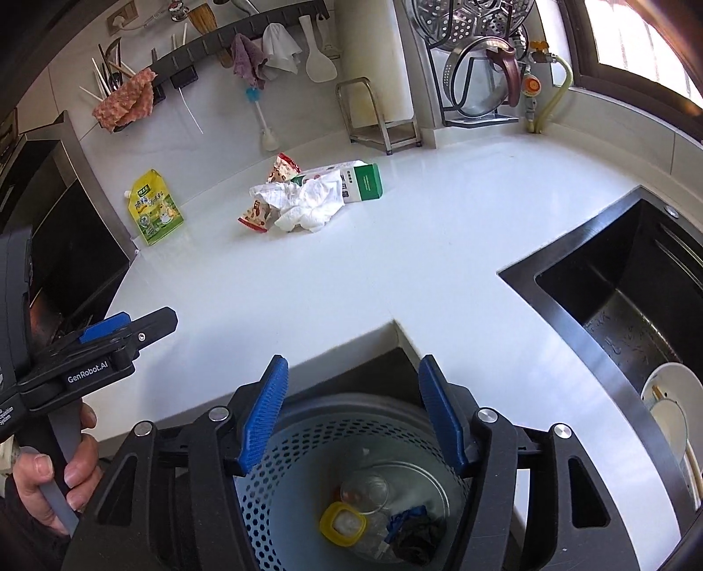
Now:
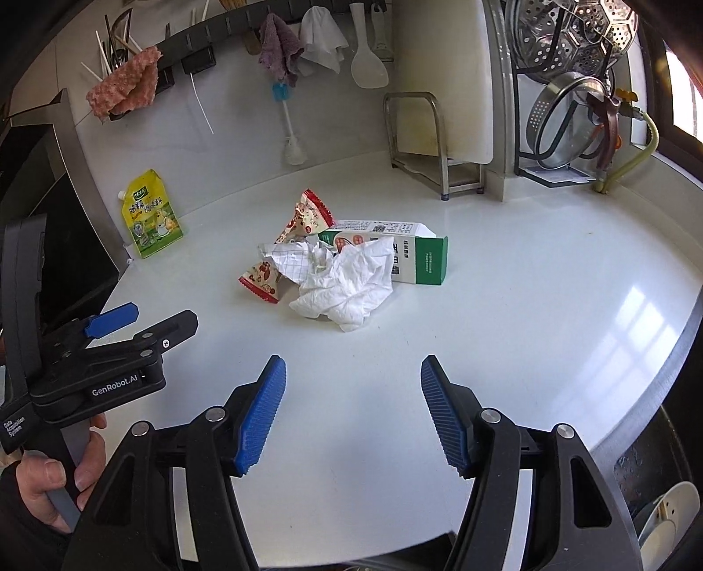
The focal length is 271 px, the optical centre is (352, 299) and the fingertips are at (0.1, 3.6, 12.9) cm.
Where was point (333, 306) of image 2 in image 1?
[303, 215]
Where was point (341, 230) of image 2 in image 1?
[305, 174]
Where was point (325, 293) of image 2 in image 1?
[297, 208]
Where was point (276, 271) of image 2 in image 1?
[264, 205]
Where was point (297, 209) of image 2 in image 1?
[275, 166]
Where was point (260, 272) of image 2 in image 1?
[253, 210]
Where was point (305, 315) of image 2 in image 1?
[285, 228]
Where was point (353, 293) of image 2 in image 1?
[316, 205]
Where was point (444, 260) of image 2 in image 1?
[377, 179]
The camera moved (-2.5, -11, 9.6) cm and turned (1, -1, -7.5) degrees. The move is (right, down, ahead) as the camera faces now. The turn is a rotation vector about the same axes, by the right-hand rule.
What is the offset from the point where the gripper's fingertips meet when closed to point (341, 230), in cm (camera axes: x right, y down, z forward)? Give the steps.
Match in image 1: (305, 174)
Lens distortion: too large to triangulate
Depth ≈ 25.5 cm
Right of the camera ≈ -1.1 cm
Down from the camera ≈ -6.7 cm
From the fingertips = (right, down, depth) − fingertips = (-1.1, -6.7, 25.5) − (0.1, 3.6, 12.9) = (-1.2, -10.3, 12.6) cm
Would closing now pinch that exact spot? no
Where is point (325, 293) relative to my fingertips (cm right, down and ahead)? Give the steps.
Match in image 1: (297, 208)
Lens distortion: too large to triangulate
Depth ≈ 22.2 cm
Right of the camera = (x − centre x) × depth ÷ focal length = (325 − 352) × 22.2 ÷ 271 = -2.2 cm
Down from the camera = (y − centre y) × depth ÷ focal length = (293 − 299) × 22.2 ÷ 271 = -0.5 cm
From the fingertips = (right, down, depth) − fingertips = (-2.2, -0.5, 22.2) − (0.1, 3.6, 12.9) = (-2.3, -4.1, 9.3) cm
Would closing now pinch that exact spot? no
